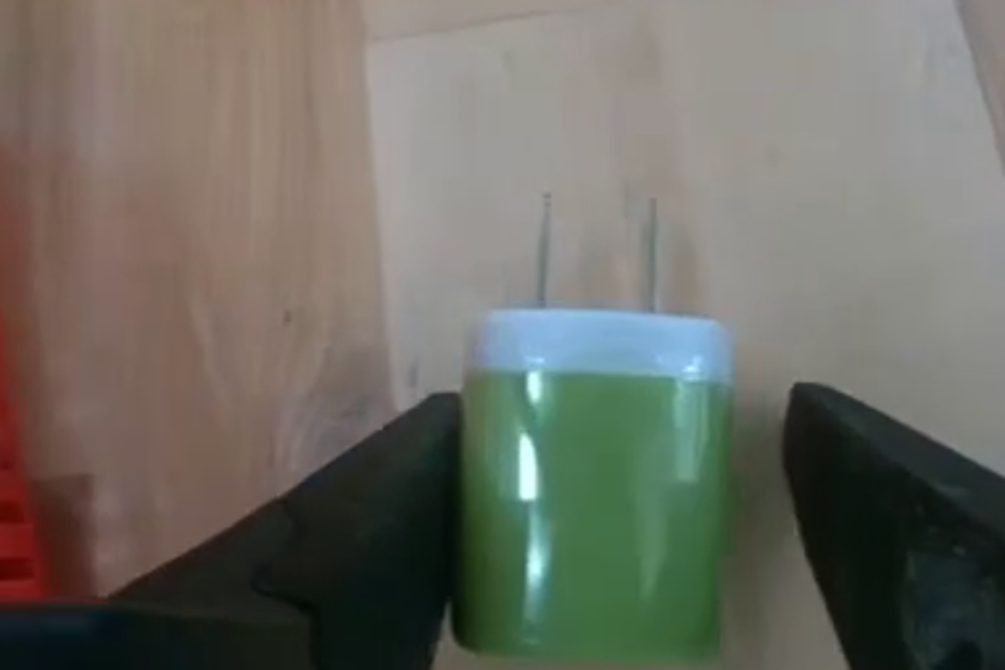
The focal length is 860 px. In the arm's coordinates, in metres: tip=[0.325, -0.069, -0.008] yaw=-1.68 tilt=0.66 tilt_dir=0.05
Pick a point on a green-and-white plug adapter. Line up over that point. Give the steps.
Green-and-white plug adapter: at (597, 486)
Spot straight below the gripper: (636, 429)
Error right in the picture ≈ -0.003 m
Error up in the picture ≈ -0.008 m
Picture right, in the arm's axes = (cos(yaw), sin(yaw)) = (cos(-1.68), sin(-1.68)) = (-0.109, -0.994)
Picture up, in the arm's axes = (-sin(yaw), cos(yaw)) = (0.994, -0.109)
Move = error right * picture right + error up * picture up = -0.003 * (-0.109, -0.994) + (-0.008) * (0.994, -0.109) = (-0.008, 0.004) m
Goal = tip + move = (0.325, -0.069) + (-0.008, 0.004) = (0.317, -0.065) m
Distance to move = sqrt((-0.008)^2 + 0.004^2) = 0.009 m
Lined up already (within 0.02 m)? 0.009 < 0.02, so yes
